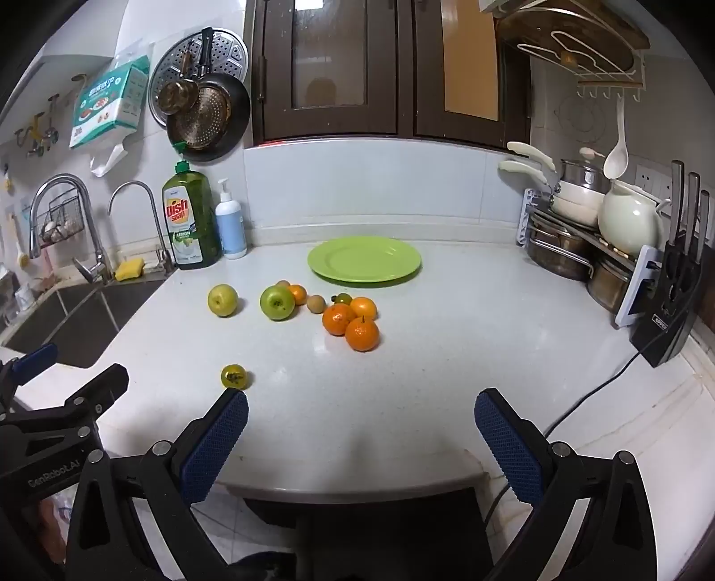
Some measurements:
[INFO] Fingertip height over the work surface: 13.0 cm.
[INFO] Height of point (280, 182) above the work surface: 15.6 cm.
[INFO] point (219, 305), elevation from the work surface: 2.7 cm.
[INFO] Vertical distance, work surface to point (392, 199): 10.3 cm.
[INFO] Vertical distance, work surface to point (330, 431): 0.0 cm.
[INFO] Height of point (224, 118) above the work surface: 33.5 cm.
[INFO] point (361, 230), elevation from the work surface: 2.8 cm.
